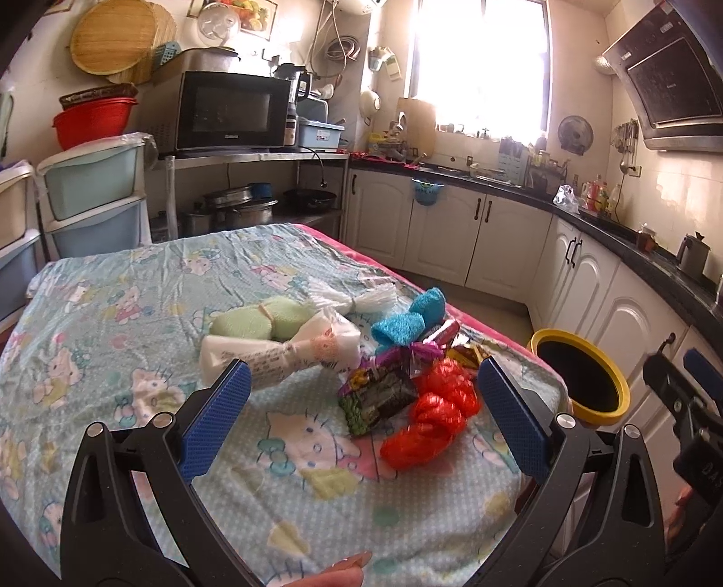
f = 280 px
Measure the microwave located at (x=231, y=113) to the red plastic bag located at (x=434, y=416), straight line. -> 947mm
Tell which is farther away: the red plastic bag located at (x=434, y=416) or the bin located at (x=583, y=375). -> The bin
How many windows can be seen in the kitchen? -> Just one
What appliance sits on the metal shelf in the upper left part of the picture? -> A microwave oven
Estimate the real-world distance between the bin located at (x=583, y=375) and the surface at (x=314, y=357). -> 622mm
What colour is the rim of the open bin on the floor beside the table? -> The rim of the bin is yellow.
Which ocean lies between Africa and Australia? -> The Indian Ocean lies between Africa and Australia.
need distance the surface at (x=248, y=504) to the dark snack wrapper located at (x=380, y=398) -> 158mm
